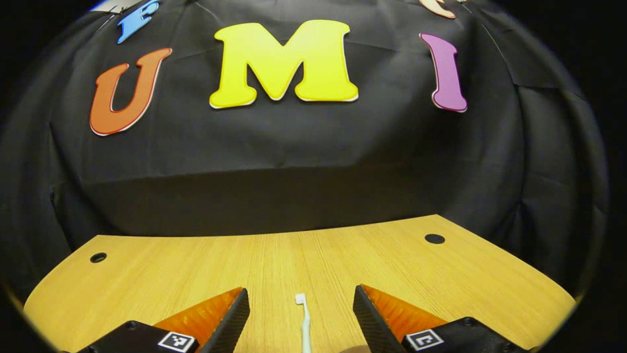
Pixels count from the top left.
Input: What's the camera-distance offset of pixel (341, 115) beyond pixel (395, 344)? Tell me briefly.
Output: 43.6 centimeters more distance.
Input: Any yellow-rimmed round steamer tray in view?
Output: no
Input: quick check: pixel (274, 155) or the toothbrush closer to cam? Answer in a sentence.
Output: The toothbrush sits closer.
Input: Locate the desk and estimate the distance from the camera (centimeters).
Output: (477, 272), 28.5 centimeters
